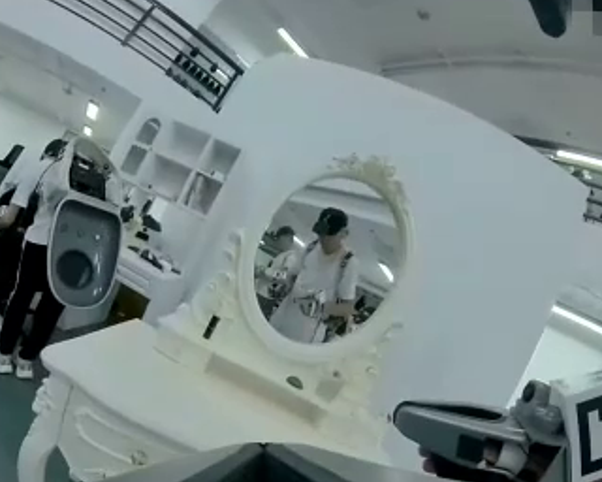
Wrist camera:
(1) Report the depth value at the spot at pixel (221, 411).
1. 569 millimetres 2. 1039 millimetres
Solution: 1. 569 millimetres
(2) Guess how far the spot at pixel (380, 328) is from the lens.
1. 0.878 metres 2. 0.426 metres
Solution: 1. 0.878 metres
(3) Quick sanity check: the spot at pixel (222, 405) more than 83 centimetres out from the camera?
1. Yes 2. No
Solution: 2. No
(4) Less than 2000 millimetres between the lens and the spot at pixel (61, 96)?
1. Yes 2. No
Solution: 2. No
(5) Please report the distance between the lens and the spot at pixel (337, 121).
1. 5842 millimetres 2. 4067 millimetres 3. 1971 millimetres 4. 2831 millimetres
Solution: 3. 1971 millimetres
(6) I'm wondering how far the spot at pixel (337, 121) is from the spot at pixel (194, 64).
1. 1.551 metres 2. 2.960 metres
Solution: 2. 2.960 metres
